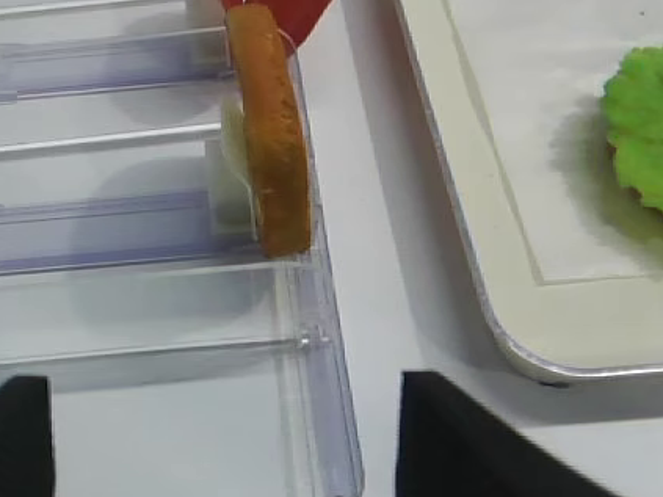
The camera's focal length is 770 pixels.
- Estimate how much forward motion is left before the fingertips draw level with the tray @ [585, 328]. I need it in inches.
= 6.6
- how much do we shift the wrist sideways to center the fingers on the tray @ [585, 328]
I need it in inches.
= right 5.7
